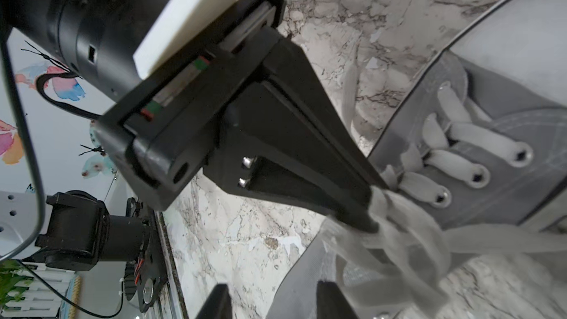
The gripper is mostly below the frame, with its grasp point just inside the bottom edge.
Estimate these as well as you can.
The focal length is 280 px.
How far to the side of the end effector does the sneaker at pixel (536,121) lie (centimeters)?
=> Right 10.4 cm.
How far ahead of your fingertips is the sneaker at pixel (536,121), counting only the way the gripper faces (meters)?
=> 0.038 m.
